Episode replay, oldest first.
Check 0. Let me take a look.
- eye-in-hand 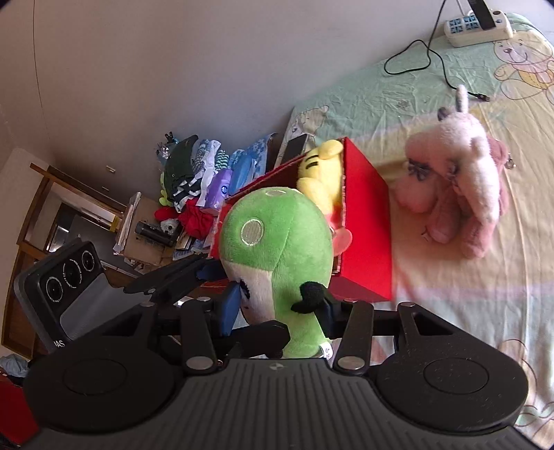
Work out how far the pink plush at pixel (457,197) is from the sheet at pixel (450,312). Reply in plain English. Straight line: 13.6 centimetres.
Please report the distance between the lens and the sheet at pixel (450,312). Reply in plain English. Roughly 24.0 centimetres from the viewpoint.
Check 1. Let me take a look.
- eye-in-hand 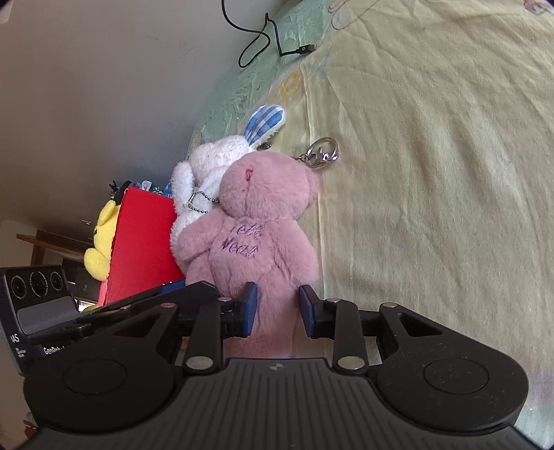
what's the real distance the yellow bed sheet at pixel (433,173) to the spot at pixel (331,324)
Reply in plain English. That's roughly 8.4 centimetres.
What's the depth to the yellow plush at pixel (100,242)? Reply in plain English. Maybe 25.1 centimetres.
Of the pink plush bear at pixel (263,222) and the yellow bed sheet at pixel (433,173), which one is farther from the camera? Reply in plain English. The pink plush bear is more distant.
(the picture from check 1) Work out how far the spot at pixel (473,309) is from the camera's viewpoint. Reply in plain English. It's 7.6 centimetres away.
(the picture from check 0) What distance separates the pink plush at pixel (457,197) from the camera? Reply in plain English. 25.6 centimetres, roughly.
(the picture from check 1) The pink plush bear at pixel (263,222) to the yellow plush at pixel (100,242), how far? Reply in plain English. It comes to 21.9 centimetres.
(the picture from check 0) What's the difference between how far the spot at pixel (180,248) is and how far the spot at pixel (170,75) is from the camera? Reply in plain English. Something like 23.7 centimetres.
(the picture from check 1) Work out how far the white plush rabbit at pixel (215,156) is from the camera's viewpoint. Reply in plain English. The white plush rabbit at pixel (215,156) sits about 23.1 centimetres away.
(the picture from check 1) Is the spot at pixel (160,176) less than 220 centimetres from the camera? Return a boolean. True
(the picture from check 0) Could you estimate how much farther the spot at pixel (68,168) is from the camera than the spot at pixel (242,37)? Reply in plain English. Looks like 123.8 centimetres.
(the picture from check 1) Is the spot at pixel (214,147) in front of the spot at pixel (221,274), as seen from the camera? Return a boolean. False
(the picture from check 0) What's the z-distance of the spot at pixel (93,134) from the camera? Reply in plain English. Close to 119.8 centimetres.
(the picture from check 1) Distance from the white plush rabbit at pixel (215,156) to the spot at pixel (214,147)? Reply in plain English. About 1.2 centimetres, straight-line.
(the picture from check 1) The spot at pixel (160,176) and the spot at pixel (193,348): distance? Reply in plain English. I get 111.6 centimetres.
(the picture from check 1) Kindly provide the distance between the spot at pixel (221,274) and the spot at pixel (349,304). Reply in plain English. approx 9.0 centimetres
